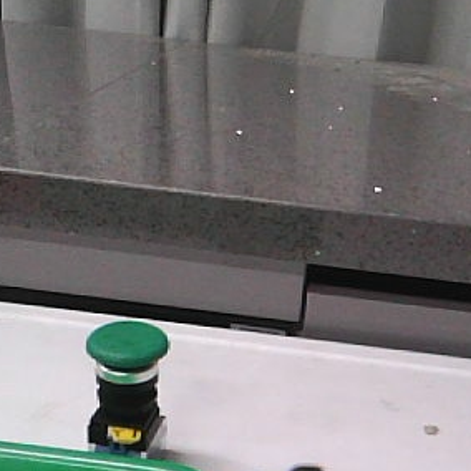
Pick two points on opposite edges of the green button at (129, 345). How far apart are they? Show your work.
Physical size ~ 3.7 cm
Opposite edges: (87, 345), (168, 345)
Apparent size = 168 - 87 = 81 px
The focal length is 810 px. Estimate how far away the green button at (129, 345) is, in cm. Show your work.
Distance from the camera = focal length * physical size / apparent size = 810 * 3.7 / 81 = 37.0 cm
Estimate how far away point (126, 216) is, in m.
0.53
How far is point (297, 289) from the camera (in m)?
0.55
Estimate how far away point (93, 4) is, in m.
1.00
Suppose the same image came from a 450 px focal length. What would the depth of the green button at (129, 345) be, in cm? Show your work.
Distance from the camera = focal length * physical size / apparent size = 450 * 3.7 / 81 = 20.6 cm
